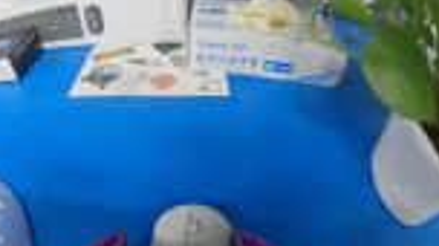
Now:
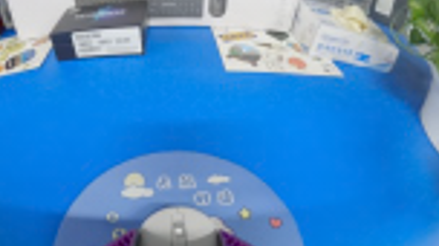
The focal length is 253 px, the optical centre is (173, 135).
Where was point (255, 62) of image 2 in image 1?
[106, 84]
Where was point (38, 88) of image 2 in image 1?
out of view
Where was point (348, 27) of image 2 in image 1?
[246, 27]
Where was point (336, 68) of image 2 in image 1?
[226, 84]
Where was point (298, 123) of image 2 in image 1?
[106, 159]
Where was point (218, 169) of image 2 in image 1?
[2, 196]
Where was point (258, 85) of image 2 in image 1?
[90, 112]
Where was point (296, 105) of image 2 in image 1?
[117, 137]
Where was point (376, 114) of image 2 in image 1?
[262, 151]
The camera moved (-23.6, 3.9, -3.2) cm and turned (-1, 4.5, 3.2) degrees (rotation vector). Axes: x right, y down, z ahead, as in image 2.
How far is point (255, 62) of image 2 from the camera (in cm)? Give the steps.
Match in image 1: (106, 84)
Lens distortion: too large to triangulate
Estimated depth ≈ 34.8 cm
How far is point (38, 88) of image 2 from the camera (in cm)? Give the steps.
Match in image 1: out of view, so can't triangulate
Estimated depth ≈ 32.2 cm
